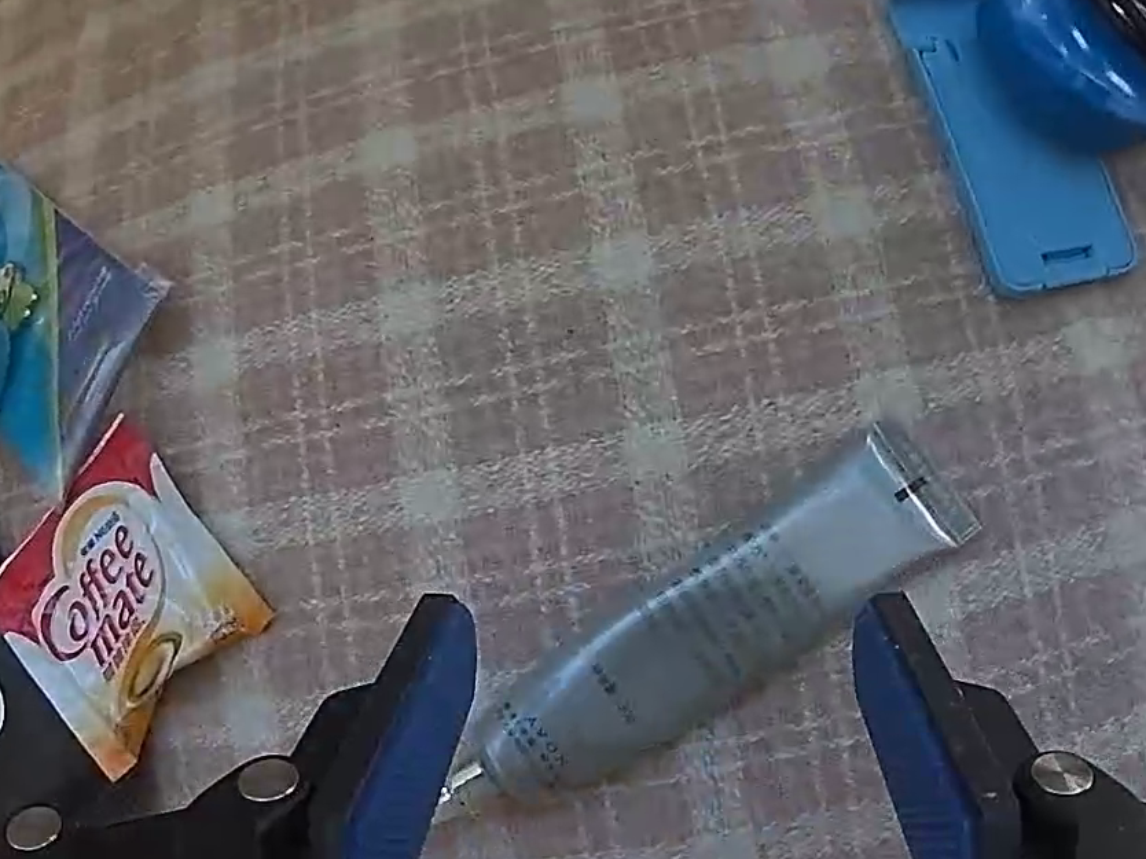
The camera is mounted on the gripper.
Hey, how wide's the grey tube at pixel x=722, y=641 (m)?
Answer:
0.023 m.
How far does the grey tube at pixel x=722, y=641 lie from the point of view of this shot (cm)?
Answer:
13.2 cm.
